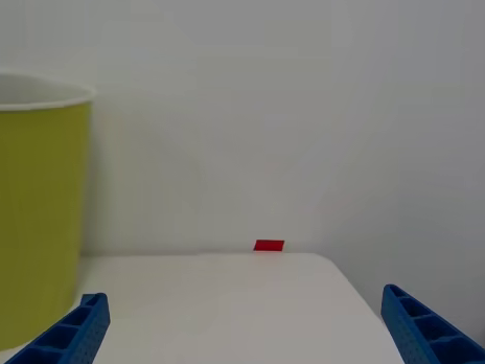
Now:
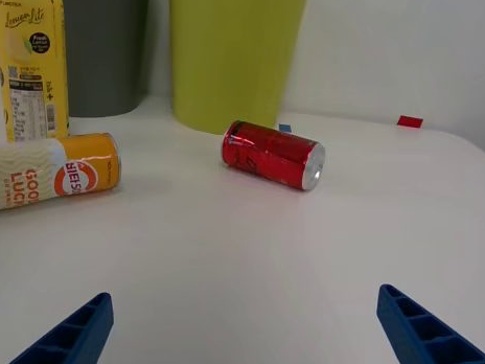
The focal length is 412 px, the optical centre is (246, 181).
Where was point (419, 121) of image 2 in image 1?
[280, 244]
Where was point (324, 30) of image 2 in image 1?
[142, 153]
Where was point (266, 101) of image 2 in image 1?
[43, 288]
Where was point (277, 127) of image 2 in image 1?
[78, 302]
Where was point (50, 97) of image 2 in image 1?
out of view
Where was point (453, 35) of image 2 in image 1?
[304, 146]
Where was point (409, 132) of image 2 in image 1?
[267, 264]
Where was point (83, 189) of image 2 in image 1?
out of view
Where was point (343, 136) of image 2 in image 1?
[175, 300]
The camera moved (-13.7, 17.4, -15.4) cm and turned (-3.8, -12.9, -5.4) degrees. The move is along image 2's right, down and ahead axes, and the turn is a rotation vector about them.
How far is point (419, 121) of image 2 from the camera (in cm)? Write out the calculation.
In image 1: (280, 244)
Lens distortion: small
With the camera's turn undone = (280, 244) rotated by (3.8, 12.9, 5.4) degrees = (371, 226)
Disparity in y = 226 - 121 = 105 px
Pixels from centre = 226 - 181 = 45 px
Depth = (focal length · move down - pixels from centre · move ahead) / disparity = (412 · 17.4 - 45 · (-15.4)) / 105 = (7168.8 - (-693)) / 105 = 7861.8 / 105 = 74.9 cm
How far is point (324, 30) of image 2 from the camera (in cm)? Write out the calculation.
In image 1: (142, 153)
Lens distortion: small
With the camera's turn undone = (142, 153) rotated by (3.8, 12.9, 5.4) degrees = (241, 121)
Disparity in y = 121 - 30 = 91 px
Pixels from centre = 121 - 181 = -60 px
Depth = (focal length · move down - pixels from centre · move ahead) / disparity = (412 · 17.4 - (-60) · (-15.4)) / 91 = (7168.8 - 924) / 91 = 6244.8 / 91 = 68.6 cm
